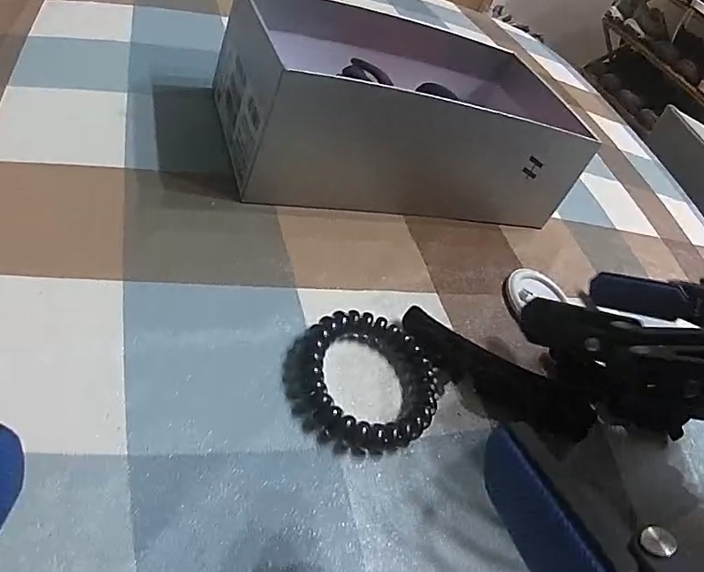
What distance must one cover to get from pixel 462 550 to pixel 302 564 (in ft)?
0.175

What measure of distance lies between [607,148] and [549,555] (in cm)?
46.7

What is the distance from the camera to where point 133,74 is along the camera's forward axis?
0.851ft

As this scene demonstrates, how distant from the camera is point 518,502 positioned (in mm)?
99

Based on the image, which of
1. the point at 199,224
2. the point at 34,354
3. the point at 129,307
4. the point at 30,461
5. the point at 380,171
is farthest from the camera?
the point at 380,171

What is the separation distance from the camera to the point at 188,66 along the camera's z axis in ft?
0.930

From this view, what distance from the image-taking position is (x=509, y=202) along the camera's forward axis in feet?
0.906

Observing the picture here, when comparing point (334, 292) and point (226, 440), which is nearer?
point (226, 440)

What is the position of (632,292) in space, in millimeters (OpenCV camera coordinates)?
(143, 4, 250)

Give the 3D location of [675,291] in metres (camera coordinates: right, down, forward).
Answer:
(0.159, 0.003, 0.231)

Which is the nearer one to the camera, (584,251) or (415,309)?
(415,309)

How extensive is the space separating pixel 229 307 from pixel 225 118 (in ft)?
0.359

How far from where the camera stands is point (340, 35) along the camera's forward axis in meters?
0.274

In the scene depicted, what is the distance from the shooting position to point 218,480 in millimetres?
142

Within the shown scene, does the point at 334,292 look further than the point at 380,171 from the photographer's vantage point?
No

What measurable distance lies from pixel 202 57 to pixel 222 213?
140mm

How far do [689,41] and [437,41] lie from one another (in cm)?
158.7

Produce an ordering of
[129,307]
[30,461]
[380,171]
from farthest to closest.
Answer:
[380,171]
[129,307]
[30,461]

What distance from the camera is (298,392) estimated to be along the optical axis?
0.172 metres

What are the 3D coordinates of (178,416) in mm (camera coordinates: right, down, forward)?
(-50, 39, 150)

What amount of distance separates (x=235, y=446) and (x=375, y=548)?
2.03 inches

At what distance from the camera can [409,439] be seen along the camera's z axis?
172 millimetres

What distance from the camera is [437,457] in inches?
6.96
